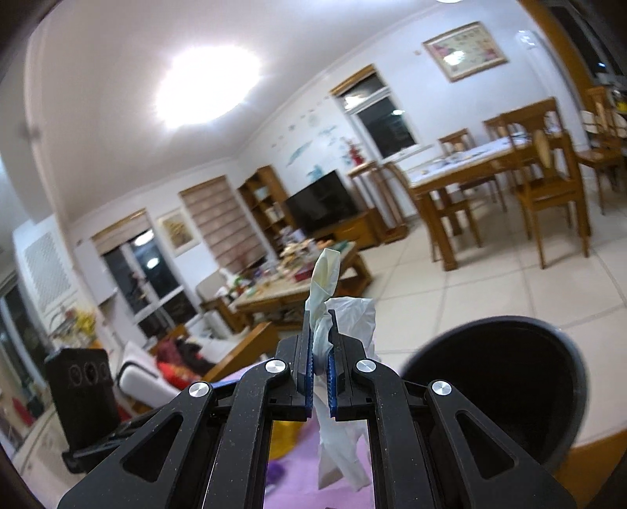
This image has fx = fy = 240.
Order the cluttered coffee table seen at <298, 286> and the spot seen at <145, 376> by distance to the camera: which is closest?
spot seen at <145, 376>
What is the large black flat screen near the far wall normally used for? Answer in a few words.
Watching TV
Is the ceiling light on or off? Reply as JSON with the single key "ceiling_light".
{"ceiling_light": "on"}
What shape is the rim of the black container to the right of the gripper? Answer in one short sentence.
Its rim is round.
how far apart the glowing ceiling lamp seen at <208, 85> and the spot seen at <145, 376>
Give it in centimeters. Digits only.
297
Could you check which is nearer to the camera, the glowing ceiling lamp seen at <208, 85> or the point at <130, 308>?
glowing ceiling lamp seen at <208, 85>
Quick one: depth of the point at <350, 177>, in centimeters? Digits only.
331
